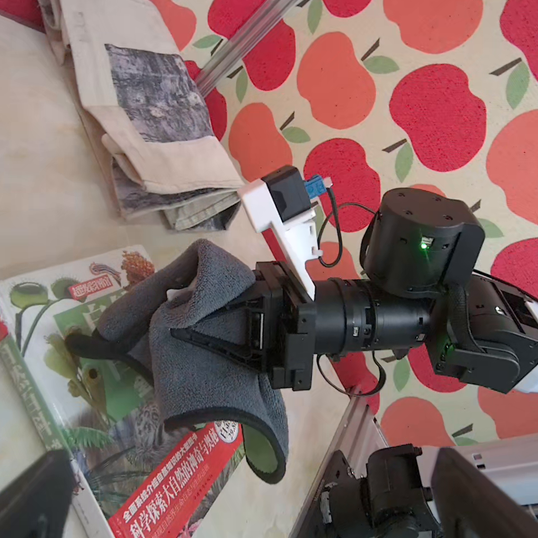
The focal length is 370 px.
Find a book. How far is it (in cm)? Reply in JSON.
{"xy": [150, 475], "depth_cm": 31.2}
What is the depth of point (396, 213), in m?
0.260
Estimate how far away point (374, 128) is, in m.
0.727
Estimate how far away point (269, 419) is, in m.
0.271
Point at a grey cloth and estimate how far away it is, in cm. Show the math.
Pixel: (205, 387)
Edge pixels: (155, 273), (286, 456)
Size in the image = √((286 - 155)² + (456 - 273)²) = 225 px
Real size ≈ 15.9 cm
Depth = focal length × real size / size in the image = 370 × 15.9 / 225 = 26.1 cm
